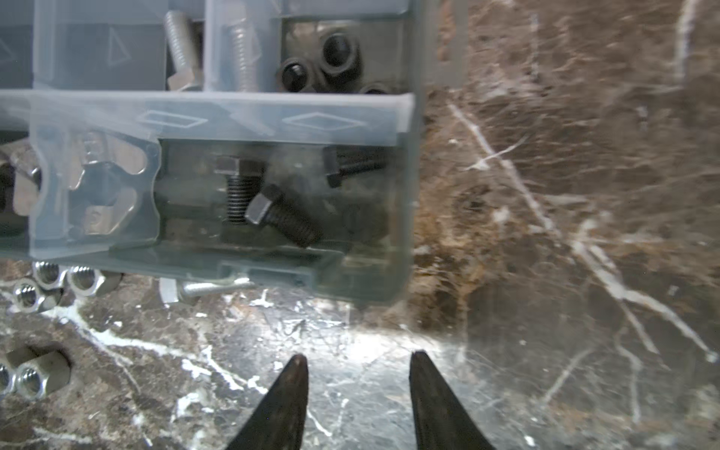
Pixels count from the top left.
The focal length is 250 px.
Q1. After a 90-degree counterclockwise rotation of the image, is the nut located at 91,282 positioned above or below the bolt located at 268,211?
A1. below

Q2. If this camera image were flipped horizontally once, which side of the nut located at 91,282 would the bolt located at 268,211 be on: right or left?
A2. left

